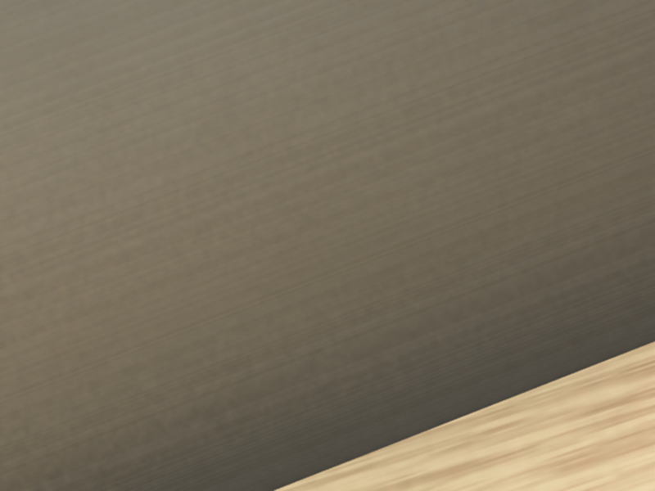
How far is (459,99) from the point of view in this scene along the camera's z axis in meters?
0.340

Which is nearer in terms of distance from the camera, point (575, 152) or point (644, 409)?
point (575, 152)

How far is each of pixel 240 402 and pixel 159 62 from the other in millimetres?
110

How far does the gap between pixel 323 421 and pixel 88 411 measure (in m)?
0.069

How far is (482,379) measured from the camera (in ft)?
1.304

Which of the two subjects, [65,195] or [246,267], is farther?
[246,267]

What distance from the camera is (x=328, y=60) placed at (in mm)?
324

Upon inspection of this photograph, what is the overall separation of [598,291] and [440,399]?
5.6 cm

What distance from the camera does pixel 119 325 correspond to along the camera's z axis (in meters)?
0.353

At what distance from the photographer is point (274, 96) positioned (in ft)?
1.069

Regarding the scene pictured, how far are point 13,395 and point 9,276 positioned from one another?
0.039 meters

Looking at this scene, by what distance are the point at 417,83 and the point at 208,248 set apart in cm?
6.9

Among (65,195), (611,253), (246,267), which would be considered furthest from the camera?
(611,253)

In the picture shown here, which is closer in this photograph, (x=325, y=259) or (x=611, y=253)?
(x=325, y=259)

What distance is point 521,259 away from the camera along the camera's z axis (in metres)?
0.375

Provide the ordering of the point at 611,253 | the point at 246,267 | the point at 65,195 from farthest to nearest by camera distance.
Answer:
the point at 611,253 → the point at 246,267 → the point at 65,195

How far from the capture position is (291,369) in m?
0.376

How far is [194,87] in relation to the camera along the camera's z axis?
31.9 centimetres

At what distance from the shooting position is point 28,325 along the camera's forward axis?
34.5 centimetres

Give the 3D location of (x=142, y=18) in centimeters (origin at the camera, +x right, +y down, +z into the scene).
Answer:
(-4.2, -5.2, 30.6)

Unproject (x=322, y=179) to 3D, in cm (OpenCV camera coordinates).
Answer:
(-0.1, -1.7, 34.3)

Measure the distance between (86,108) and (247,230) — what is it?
0.182 feet

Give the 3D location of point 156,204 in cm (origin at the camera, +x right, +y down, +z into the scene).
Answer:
(-4.3, -1.0, 33.5)
